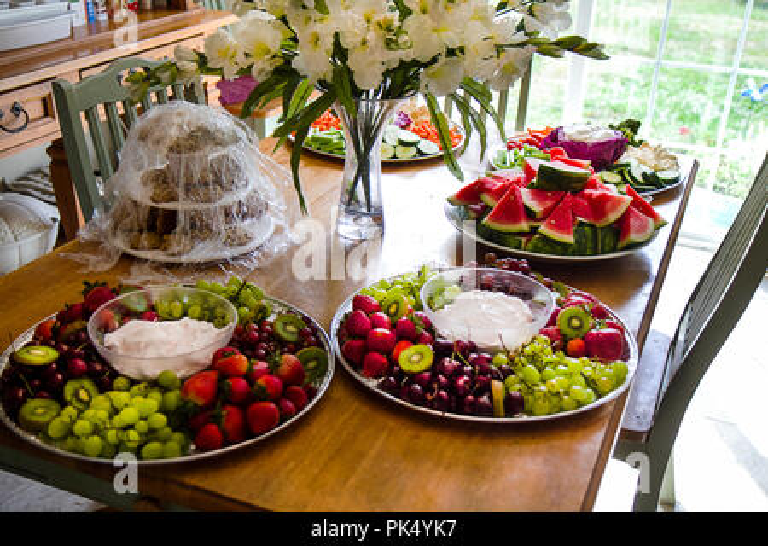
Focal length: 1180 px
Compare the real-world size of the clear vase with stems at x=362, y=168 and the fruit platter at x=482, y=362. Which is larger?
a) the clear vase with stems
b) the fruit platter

b

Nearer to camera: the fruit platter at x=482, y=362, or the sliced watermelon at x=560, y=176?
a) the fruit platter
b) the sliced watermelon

a

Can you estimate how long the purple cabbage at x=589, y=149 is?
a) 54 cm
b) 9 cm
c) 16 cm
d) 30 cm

c

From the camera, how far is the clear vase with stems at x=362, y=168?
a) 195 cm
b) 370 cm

a

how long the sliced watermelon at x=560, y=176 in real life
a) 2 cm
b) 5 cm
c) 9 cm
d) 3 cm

c

